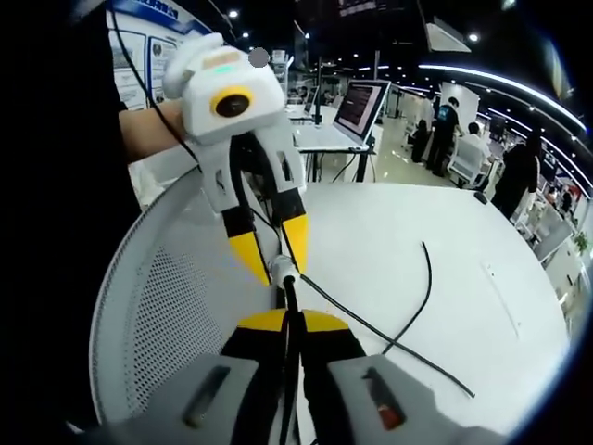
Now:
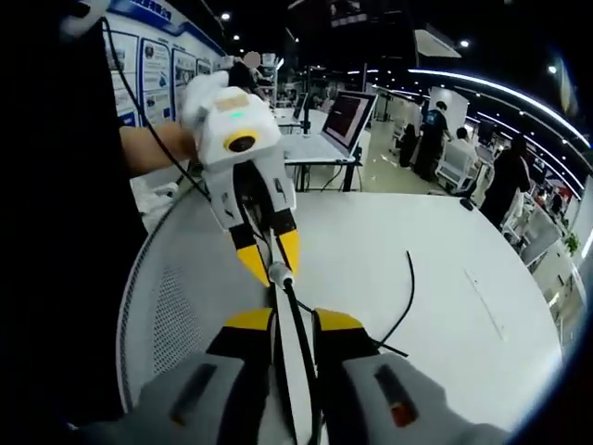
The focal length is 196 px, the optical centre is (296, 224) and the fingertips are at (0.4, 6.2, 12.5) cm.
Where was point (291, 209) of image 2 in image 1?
[299, 190]
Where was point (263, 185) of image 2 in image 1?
[265, 160]
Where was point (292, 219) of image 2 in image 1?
[300, 202]
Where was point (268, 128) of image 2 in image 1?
[266, 85]
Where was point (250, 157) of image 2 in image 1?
[249, 126]
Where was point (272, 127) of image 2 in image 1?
[272, 85]
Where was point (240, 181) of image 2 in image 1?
[238, 156]
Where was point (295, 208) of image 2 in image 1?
[304, 189]
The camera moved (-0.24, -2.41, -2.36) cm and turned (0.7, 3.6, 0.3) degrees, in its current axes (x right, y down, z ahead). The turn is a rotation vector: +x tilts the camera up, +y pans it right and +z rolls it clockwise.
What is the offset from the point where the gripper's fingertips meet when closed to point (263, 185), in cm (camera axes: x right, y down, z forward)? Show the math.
Match in image 1: (265, 160)
Lens distortion: too large to triangulate
Depth ≈ 19.5 cm
Right of the camera ≈ -3.4 cm
Down from the camera ≈ -4.0 cm
From the fingertips = (right, down, depth) - fingertips = (-3.4, -4.0, 19.5) - (0.4, 6.2, 12.5) = (-3.8, -10.2, 7.0) cm
If I closed now, would that point be between the fingertips? no
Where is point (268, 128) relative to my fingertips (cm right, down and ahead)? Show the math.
Match in image 1: (266, 85)
Lens distortion: too large to triangulate
Depth ≈ 14.1 cm
Right of the camera ≈ -2.3 cm
Down from the camera ≈ -7.7 cm
From the fingertips = (right, down, depth) - fingertips = (-2.3, -7.7, 14.1) - (0.4, 6.2, 12.5) = (-2.7, -13.9, 1.6) cm
If I closed now, would that point be between the fingertips? no
